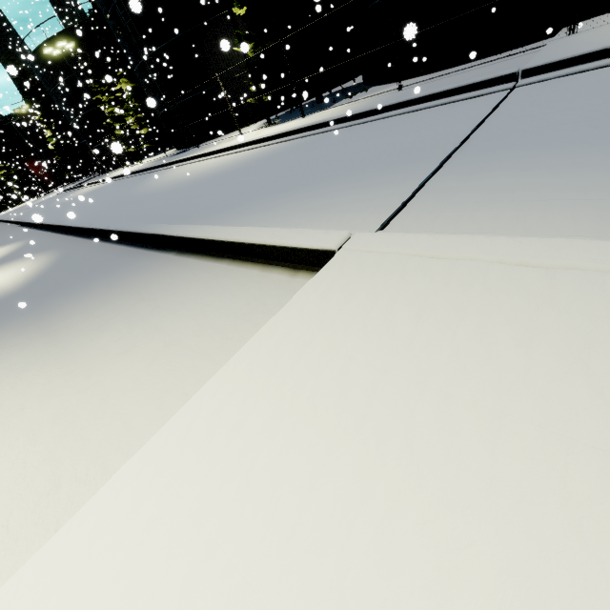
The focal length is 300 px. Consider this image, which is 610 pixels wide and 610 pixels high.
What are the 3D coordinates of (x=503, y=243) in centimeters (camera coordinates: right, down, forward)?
(158, -49, 242)

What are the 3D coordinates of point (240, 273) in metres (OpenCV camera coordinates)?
(-1.00, -0.50, 4.75)

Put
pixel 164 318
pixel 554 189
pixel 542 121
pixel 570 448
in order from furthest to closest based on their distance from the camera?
pixel 542 121 → pixel 164 318 → pixel 554 189 → pixel 570 448

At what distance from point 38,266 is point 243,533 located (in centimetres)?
1225

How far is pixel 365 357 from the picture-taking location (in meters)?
2.04

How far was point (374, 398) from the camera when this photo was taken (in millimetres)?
1794

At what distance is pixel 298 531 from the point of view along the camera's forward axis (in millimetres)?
1400

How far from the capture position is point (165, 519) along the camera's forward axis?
64.7 inches

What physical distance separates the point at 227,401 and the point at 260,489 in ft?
2.29

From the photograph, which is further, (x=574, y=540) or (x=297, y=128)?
(x=297, y=128)

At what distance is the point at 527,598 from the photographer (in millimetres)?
1037

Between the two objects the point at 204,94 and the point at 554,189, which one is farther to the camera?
the point at 204,94

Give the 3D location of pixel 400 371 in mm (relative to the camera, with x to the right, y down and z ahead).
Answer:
(590, 408, 1879)

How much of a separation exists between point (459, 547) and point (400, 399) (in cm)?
68

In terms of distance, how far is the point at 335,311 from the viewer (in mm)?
2541

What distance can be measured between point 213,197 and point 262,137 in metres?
6.30

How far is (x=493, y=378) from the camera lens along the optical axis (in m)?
1.66

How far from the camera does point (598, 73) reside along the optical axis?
5.89 m

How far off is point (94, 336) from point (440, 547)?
201 inches

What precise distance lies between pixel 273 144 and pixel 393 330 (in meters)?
12.5

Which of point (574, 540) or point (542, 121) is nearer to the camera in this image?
point (574, 540)

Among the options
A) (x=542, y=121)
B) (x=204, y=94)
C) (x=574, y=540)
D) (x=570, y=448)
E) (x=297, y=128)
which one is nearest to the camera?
(x=574, y=540)

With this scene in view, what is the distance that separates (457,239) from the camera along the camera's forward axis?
268 centimetres
